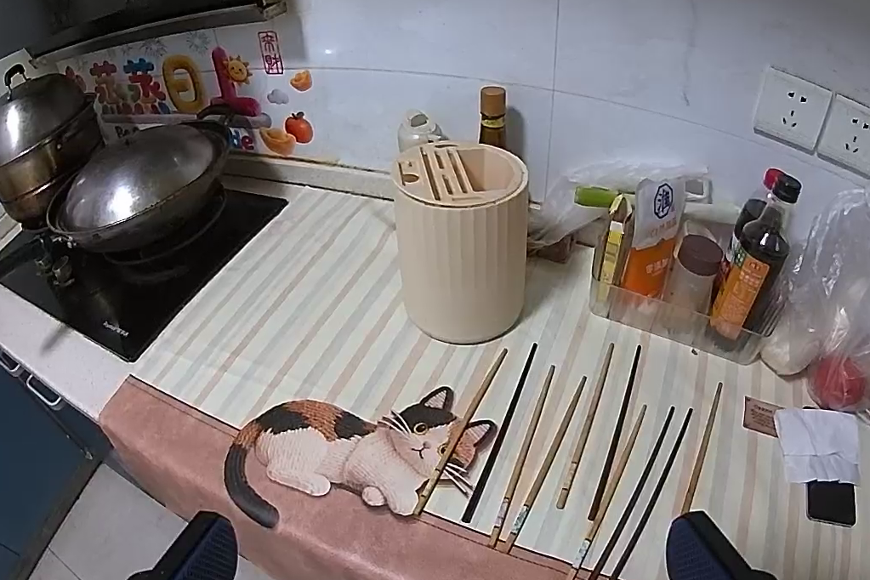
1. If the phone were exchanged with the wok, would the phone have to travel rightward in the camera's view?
no
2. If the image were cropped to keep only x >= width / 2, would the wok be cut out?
yes
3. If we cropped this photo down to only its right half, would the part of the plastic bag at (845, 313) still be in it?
yes
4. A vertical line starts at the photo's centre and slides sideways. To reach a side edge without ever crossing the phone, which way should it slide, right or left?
left
